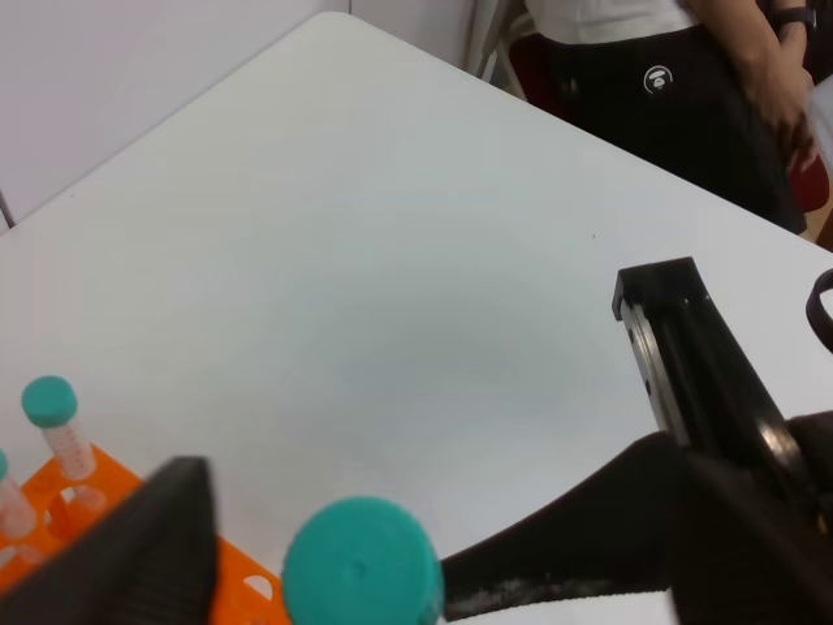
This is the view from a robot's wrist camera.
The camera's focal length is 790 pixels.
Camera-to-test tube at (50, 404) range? 0.332 m
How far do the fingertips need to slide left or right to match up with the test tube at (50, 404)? Left by 0.158 m
